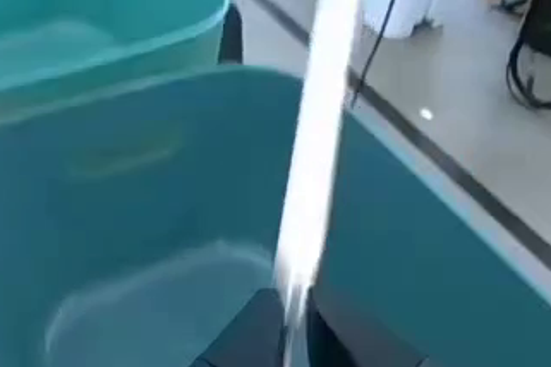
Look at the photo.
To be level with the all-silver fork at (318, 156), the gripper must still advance 1.9 centimeters.
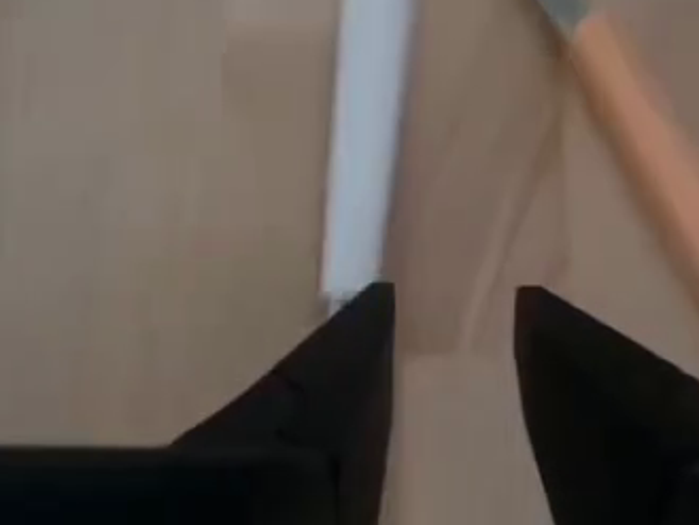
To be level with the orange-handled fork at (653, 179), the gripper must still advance 8.9 centimeters.
